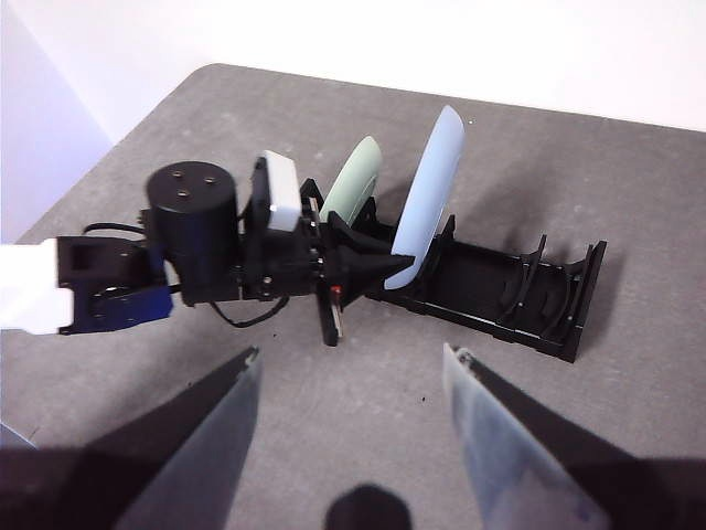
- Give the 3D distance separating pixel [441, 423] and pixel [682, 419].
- 24.1 cm
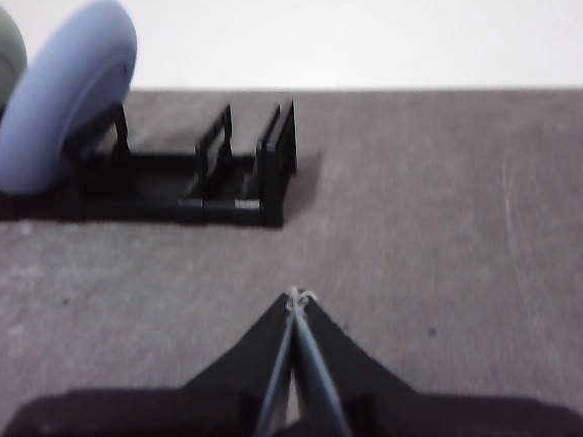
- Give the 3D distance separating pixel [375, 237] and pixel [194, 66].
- 52.2 cm
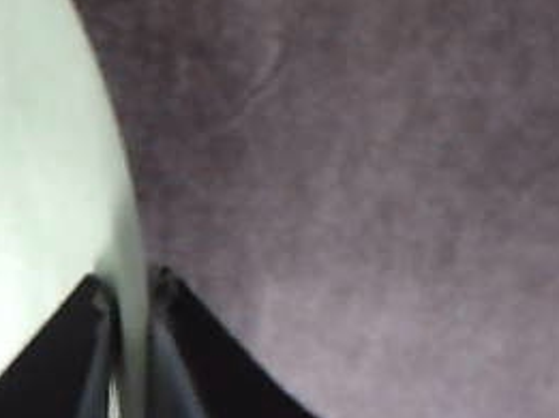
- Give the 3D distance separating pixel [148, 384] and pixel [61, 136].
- 4.0 cm
